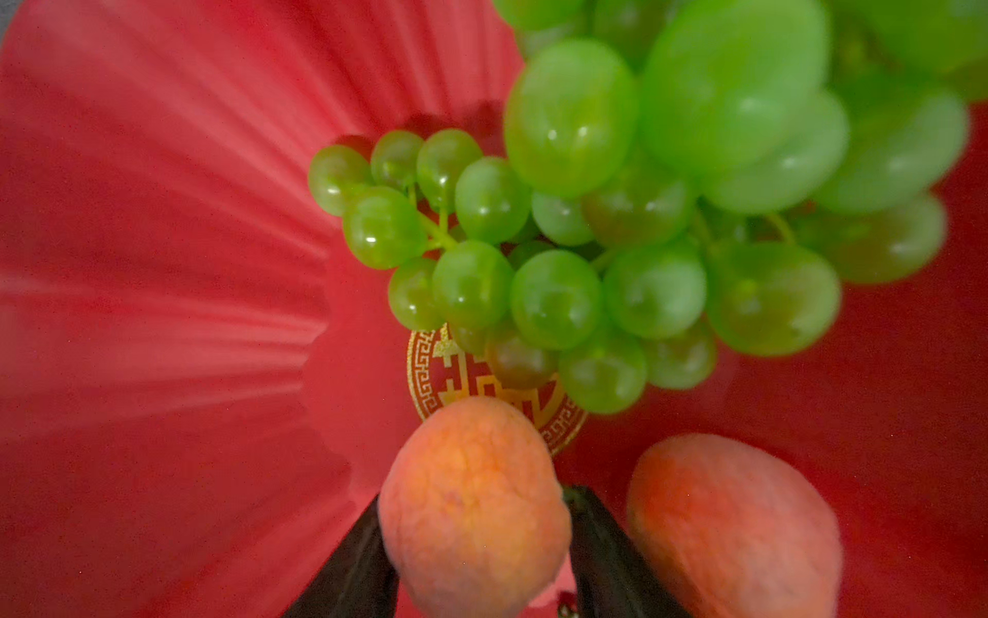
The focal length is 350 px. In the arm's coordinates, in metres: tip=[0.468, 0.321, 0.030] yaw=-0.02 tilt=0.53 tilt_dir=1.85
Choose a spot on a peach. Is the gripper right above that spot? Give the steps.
Peach: pixel (474, 509)
Where the gripper would land: (485, 505)
Error right in the picture ≈ 0.003 m
Error up in the picture ≈ 0.016 m
Picture right, in the arm's axes = (cos(yaw), sin(yaw)) = (cos(-0.02), sin(-0.02)) = (1.000, -0.020)
Picture up, in the arm's axes = (-sin(yaw), cos(yaw)) = (0.020, 1.000)
Move = error right × picture right + error up × picture up = 0.003 × (1.000, -0.020) + 0.016 × (0.020, 1.000) = (0.003, 0.016) m
New position = tip + move = (0.468, 0.321) + (0.003, 0.016) = (0.471, 0.337) m
Distance to move = √(0.003² + 0.016²) = 0.016 m
Lined up (within 0.02 m)? 0.016 < 0.02, so yes
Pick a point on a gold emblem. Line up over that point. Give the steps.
Gold emblem: pixel (422, 375)
Where the gripper would land: (485, 505)
Error right in the picture ≈ -0.024 m
Error up in the picture ≈ 0.031 m
Picture right, in the arm's axes = (cos(yaw), sin(yaw)) = (cos(-0.02), sin(-0.02)) = (1.000, -0.020)
Picture up, in the arm's axes = (-sin(yaw), cos(yaw)) = (0.020, 1.000)
Move = error right × picture right + error up × picture up = -0.024 × (1.000, -0.020) + 0.031 × (0.020, 1.000) = (-0.023, 0.031) m
New position = tip + move = (0.468, 0.321) + (-0.023, 0.031) = (0.445, 0.352) m
Distance to move = √((-0.023)² + 0.031²) = 0.039 m
Lined up before the move (within 0.02 m)? 0.039 ≥ 0.02, so no
